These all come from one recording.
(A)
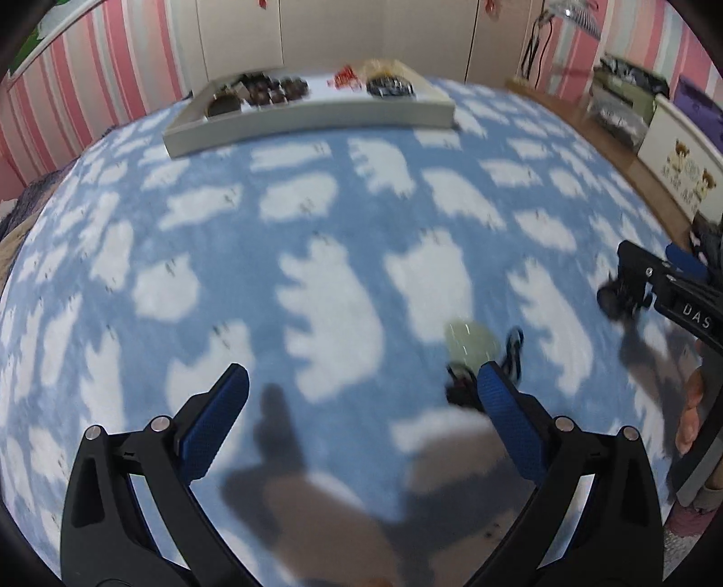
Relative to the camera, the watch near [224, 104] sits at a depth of 250 mm.
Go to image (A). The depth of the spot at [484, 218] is 196 mm.
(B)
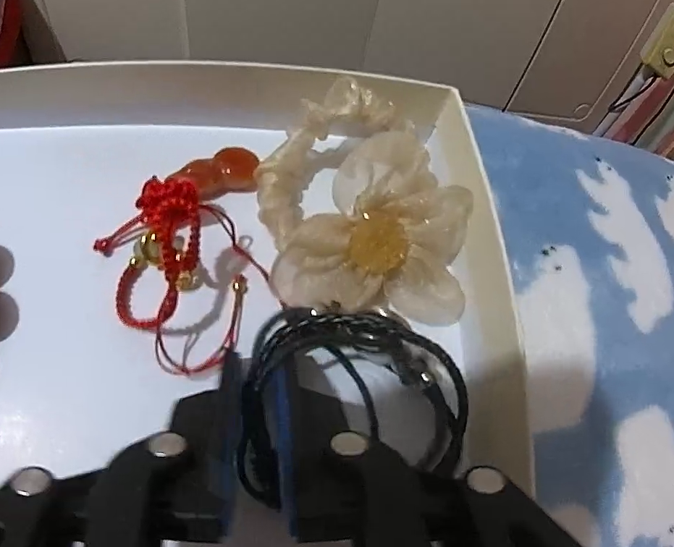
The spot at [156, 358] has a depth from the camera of 127 mm.
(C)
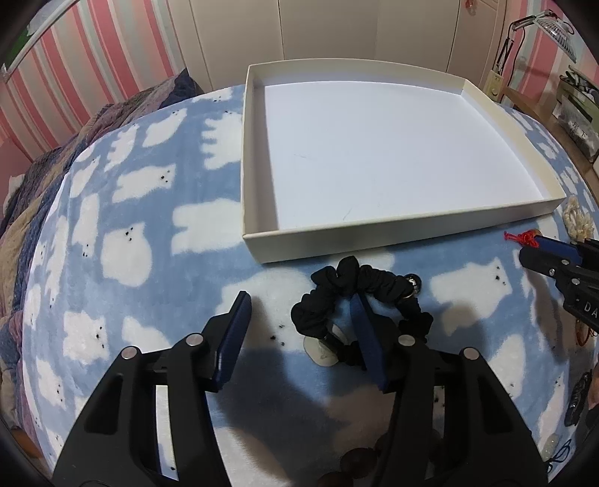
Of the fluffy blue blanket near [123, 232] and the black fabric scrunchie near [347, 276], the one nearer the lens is the black fabric scrunchie.
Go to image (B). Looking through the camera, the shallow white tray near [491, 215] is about 134 mm away.
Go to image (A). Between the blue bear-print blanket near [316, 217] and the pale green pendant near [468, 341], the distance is 125 mm.
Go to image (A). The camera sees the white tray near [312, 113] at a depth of 239 mm.
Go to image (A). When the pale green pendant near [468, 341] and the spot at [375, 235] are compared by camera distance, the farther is the spot at [375, 235].
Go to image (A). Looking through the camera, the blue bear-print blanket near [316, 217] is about 186 mm away.
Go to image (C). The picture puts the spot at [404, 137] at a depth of 187 mm.
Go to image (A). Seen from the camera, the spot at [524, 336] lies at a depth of 144 mm.
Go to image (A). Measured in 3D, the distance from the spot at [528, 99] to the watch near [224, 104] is 612 mm.
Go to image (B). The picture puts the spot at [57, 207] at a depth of 138 mm.
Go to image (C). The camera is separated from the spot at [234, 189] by 162 mm.
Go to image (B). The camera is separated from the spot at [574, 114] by 1095 mm.
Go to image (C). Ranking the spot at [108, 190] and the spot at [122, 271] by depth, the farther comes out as the spot at [108, 190].
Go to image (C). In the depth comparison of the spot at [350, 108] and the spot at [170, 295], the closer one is the spot at [170, 295].
